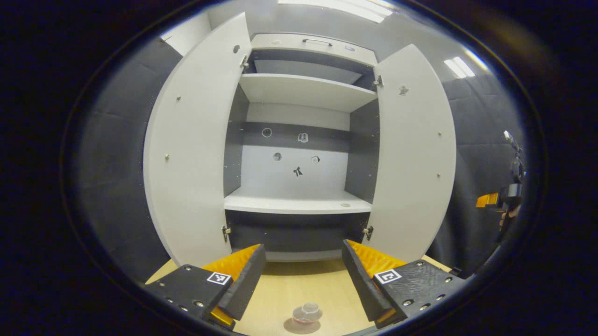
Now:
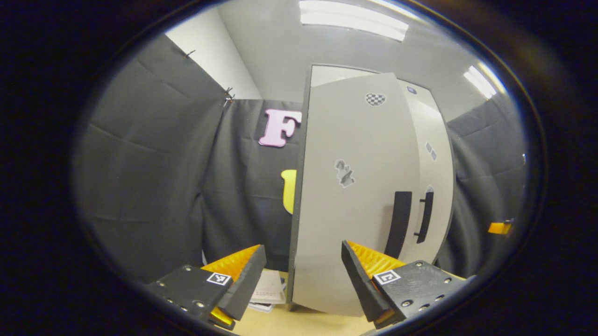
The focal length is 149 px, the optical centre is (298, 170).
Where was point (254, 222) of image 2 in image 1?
hidden
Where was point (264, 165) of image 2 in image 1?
hidden
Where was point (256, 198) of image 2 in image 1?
hidden
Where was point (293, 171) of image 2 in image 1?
hidden
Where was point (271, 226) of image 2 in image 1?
hidden
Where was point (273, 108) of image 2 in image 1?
hidden
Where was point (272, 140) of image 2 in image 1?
hidden
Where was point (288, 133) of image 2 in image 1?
hidden
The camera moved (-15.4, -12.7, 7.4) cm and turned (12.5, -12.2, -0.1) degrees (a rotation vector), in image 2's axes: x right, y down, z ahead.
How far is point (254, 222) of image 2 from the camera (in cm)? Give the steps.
Same point in image 1: hidden, so can't triangulate
Depth by eye ≈ 80.7 cm
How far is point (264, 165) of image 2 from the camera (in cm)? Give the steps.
Same point in image 1: hidden, so can't triangulate
Depth by eye ≈ 91.2 cm
